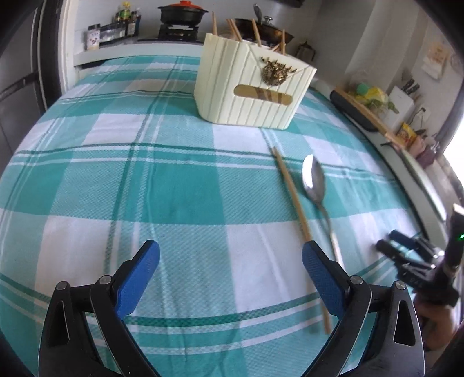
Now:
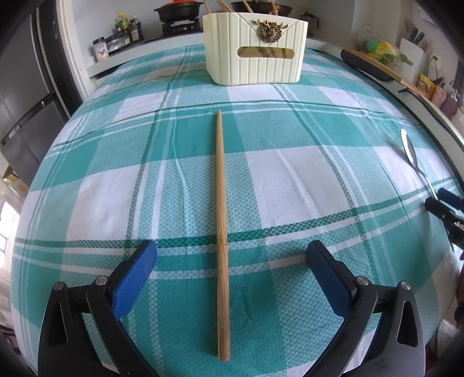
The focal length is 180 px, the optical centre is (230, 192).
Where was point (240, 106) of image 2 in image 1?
[224, 158]
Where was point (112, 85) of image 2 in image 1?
[92, 86]
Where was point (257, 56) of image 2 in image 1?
[253, 98]
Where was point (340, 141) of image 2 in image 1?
[320, 213]
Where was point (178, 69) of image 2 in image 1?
[163, 84]
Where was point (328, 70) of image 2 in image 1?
[316, 113]
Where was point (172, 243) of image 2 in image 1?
[151, 322]
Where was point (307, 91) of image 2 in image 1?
[294, 143]
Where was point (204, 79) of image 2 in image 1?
[189, 108]
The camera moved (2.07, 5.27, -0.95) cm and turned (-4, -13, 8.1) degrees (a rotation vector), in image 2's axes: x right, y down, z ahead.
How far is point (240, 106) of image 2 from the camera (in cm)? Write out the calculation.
In image 1: (224, 158)
Lens distortion: too large to triangulate
Depth by eye ≈ 20.9 cm
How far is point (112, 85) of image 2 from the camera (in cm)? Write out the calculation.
In image 1: (92, 86)
Lens distortion: too large to triangulate
Depth by eye ≈ 32.4 cm
